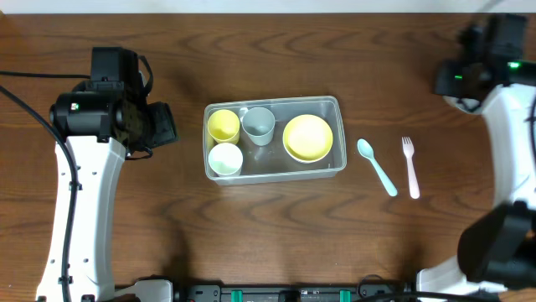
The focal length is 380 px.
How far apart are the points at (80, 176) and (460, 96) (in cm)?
65.3
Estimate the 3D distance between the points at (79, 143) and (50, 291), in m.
0.156
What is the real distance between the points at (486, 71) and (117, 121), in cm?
50.6
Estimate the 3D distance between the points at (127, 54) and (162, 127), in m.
0.135
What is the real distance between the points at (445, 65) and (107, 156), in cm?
60.3
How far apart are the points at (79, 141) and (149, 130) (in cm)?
16.8
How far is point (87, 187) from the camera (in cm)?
41.6
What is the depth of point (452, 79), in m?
0.704
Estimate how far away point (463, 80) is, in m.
0.661
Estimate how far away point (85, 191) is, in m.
0.414
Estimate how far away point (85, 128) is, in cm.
43.3
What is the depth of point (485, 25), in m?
0.616
